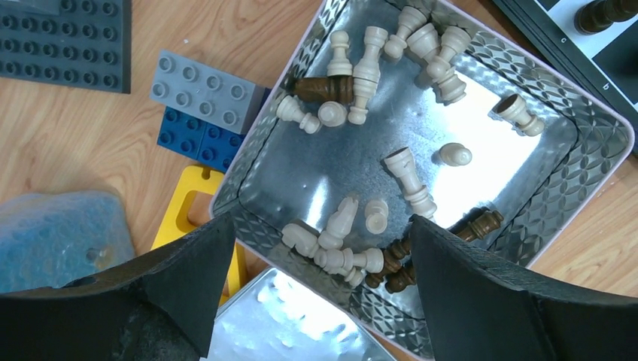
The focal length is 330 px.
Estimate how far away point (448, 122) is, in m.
0.212
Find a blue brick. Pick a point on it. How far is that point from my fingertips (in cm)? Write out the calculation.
Where the fingertips would meet: pixel (321, 221), depth ≈ 14.9 cm
Blue brick: pixel (182, 129), depth ≈ 22.3 cm
Ahead = object depth - fingertip depth = 22.3 - 14.9 = 7.4 cm
Right of the fingertips ≈ -9.6 cm
Down from the fingertips ≈ -5.5 cm
Total distance = √(ahead² + right² + down²) = √(7.4² + (-9.6)² + (-5.5)²) = 13.3 cm
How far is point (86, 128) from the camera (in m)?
0.256
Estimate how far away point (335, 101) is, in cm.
20.8
